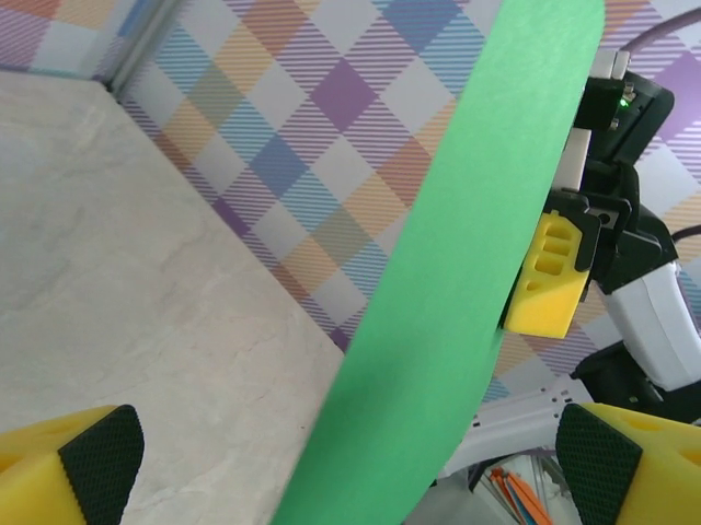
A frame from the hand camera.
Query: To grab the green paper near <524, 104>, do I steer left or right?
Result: right
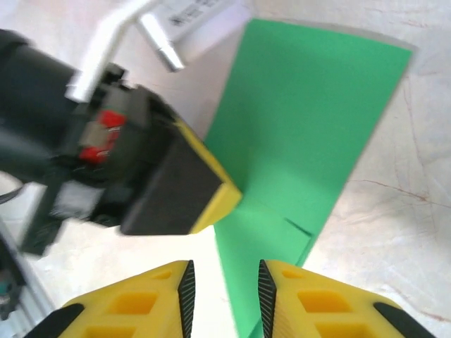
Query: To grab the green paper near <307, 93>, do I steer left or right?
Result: right
